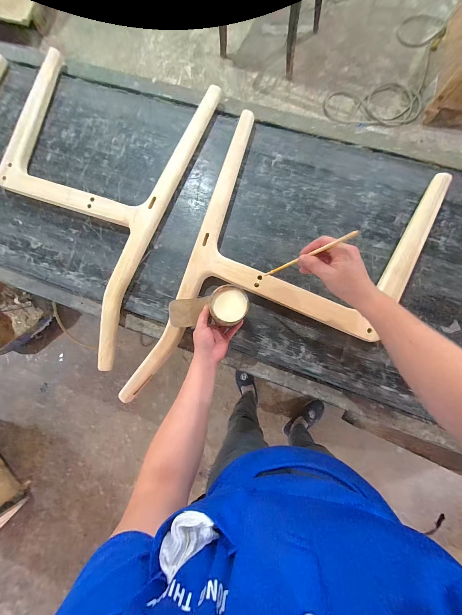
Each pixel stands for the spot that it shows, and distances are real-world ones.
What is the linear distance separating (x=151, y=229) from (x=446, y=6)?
2058 mm

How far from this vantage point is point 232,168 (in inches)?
23.93

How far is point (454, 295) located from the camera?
1.841 ft

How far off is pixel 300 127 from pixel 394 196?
0.976 feet

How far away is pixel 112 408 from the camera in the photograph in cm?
123.7

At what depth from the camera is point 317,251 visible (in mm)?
375

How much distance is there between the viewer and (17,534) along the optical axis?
1116 mm

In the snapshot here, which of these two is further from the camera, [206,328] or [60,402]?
[60,402]

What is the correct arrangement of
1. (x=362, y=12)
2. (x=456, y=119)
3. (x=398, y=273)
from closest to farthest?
(x=398, y=273) → (x=456, y=119) → (x=362, y=12)

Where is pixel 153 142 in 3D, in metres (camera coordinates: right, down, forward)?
(-0.214, -0.453, 0.663)

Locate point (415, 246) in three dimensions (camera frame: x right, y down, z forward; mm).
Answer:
(407, -135, 537)

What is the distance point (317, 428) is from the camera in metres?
1.150

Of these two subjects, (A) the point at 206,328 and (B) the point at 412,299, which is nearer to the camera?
(A) the point at 206,328

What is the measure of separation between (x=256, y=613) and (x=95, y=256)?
69.6 centimetres

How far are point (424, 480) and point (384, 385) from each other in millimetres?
926

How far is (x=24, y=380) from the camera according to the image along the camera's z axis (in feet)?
4.318

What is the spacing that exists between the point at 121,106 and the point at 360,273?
789 millimetres

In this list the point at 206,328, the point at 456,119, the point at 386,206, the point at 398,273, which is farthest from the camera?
the point at 456,119

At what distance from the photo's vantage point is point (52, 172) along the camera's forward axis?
0.671 metres

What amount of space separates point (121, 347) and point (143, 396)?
0.968ft

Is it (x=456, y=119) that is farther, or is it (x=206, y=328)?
(x=456, y=119)

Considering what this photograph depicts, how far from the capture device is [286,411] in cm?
118.6

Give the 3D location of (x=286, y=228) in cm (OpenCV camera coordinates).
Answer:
(13.8, -19.8, 60.2)
